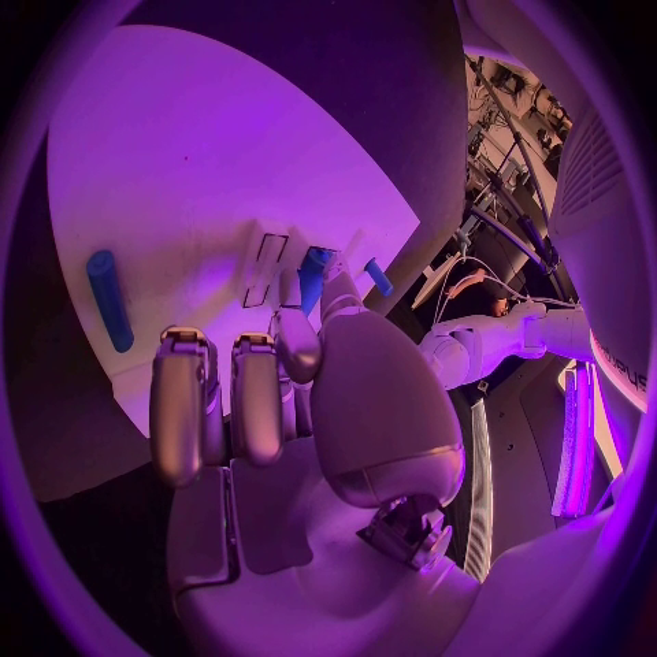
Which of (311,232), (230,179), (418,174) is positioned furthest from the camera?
(418,174)

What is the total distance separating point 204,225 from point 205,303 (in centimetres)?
5.0

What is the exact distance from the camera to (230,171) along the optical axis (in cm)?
7.1

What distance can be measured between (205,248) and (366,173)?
0.409 feet

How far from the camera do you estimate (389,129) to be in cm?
10.6

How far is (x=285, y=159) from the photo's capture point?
8.4 centimetres

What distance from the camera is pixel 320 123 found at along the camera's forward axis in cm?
7.9

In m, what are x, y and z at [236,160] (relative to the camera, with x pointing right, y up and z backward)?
(-0.041, 0.064, -0.069)

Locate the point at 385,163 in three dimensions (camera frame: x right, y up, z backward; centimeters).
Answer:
(5.4, 11.4, -13.1)

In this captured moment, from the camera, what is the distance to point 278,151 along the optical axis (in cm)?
7.8

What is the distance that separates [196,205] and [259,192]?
0.114 feet

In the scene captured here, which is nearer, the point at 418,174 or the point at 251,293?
the point at 251,293

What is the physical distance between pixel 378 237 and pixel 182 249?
8.07 inches

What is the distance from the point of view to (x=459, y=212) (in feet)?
1.360

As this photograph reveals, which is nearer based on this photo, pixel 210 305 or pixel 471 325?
pixel 210 305

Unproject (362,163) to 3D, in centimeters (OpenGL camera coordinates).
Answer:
(3.0, 9.9, -11.7)

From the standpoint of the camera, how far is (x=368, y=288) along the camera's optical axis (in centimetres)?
32.7

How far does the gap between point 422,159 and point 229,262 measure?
0.694 ft

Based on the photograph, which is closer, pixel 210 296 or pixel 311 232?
pixel 210 296

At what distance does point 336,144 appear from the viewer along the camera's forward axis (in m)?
0.094

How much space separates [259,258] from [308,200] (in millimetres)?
46

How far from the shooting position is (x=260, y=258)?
0.111 m

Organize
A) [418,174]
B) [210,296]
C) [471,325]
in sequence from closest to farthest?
[210,296], [418,174], [471,325]
